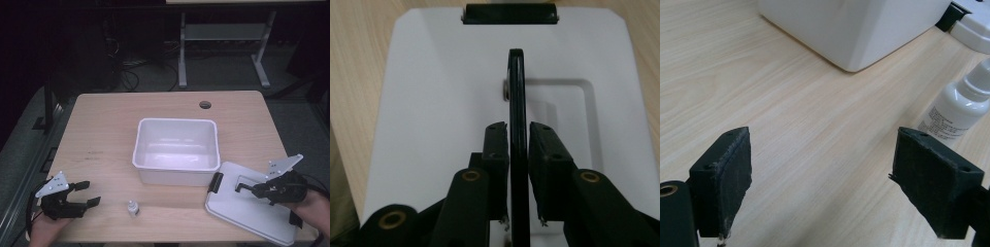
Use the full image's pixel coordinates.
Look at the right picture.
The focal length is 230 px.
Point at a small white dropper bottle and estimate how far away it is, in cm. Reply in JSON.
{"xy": [967, 100], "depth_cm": 14.5}
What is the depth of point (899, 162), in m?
0.096
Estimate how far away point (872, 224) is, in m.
0.142
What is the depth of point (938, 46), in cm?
29.6
